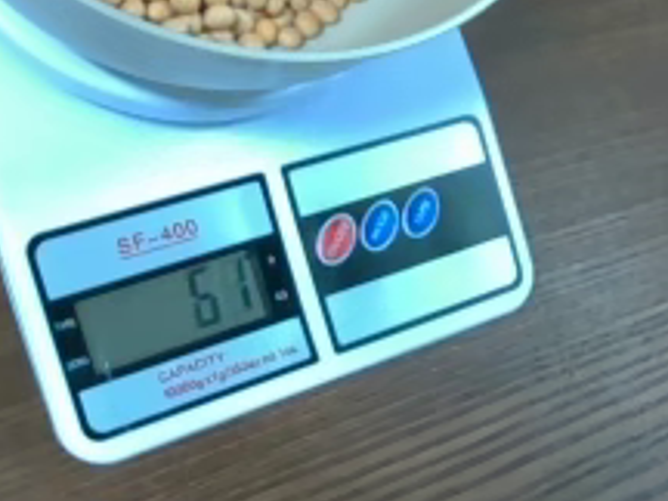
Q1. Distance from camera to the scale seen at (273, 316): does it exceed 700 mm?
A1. no

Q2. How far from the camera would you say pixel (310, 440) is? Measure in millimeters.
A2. approx. 294 mm

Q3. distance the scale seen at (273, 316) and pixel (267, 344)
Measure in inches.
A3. approx. 0.3 in

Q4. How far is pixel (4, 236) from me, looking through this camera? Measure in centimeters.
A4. approx. 25.5 cm

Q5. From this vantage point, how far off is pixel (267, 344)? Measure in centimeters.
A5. approx. 27.9 cm

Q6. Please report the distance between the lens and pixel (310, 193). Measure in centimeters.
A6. approx. 28.7 cm

